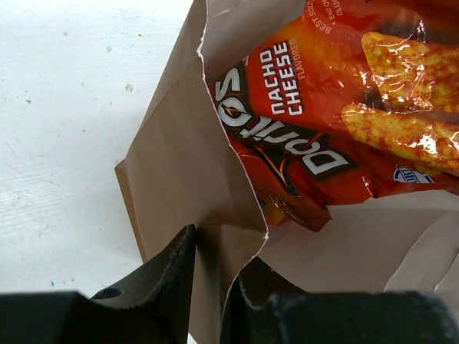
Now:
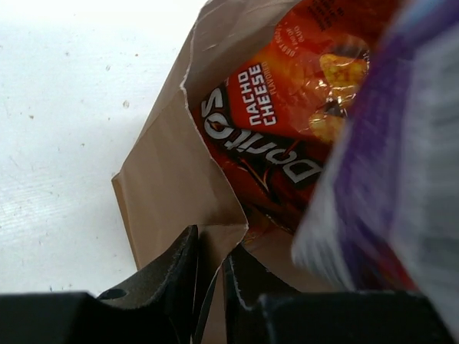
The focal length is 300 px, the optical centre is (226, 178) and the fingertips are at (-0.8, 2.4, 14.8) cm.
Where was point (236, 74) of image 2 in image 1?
[258, 52]
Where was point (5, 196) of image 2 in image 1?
[2, 186]
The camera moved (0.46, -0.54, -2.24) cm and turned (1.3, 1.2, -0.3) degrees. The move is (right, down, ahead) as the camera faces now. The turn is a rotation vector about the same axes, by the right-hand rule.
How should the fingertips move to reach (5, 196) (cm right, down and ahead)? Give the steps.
In image 1: (2, 186)
Lens distortion: small
Corrected for the turn = (2, 186) rotated by (-1.3, -1.2, 0.3) degrees = (-8, 192)
Disparity in x = -8 − 5 = -13 px
Pixels from centre = -8 − 226 = -234 px
Depth = (focal length × move right − pixels from centre × move ahead) ÷ disparity = (300 × 0.46 − (-234) × (-2.24)) ÷ (-13) = (138 − 524.16) ÷ (-13) = -386.16 ÷ (-13) = 29.7 cm
Right of the camera ≈ -22.2 cm
Down from the camera ≈ 1.9 cm
Offset = (right, down, depth) − fingertips = (-22.2, 1.9, 29.7) − (-0.8, 2.4, 14.8) = (-21.4, -0.5, 14.9) cm
Between the fingers? no
